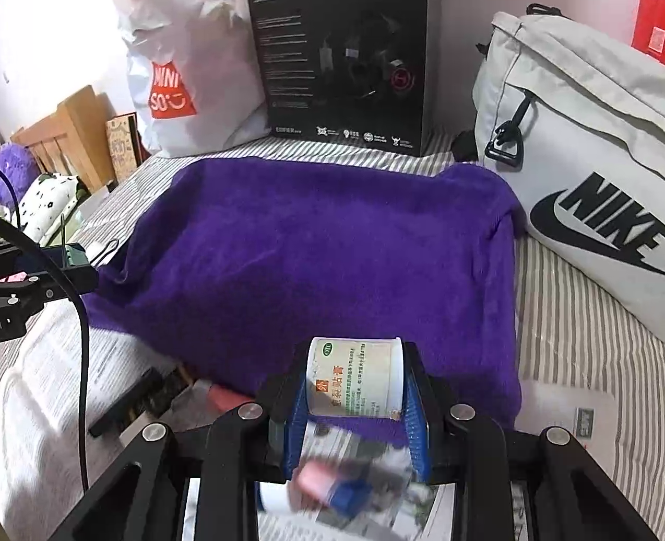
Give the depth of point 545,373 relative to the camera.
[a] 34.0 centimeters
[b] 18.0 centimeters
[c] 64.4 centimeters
b
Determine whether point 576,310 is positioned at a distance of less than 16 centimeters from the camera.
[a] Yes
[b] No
b
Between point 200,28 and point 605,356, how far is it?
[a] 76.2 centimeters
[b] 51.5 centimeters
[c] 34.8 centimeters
b
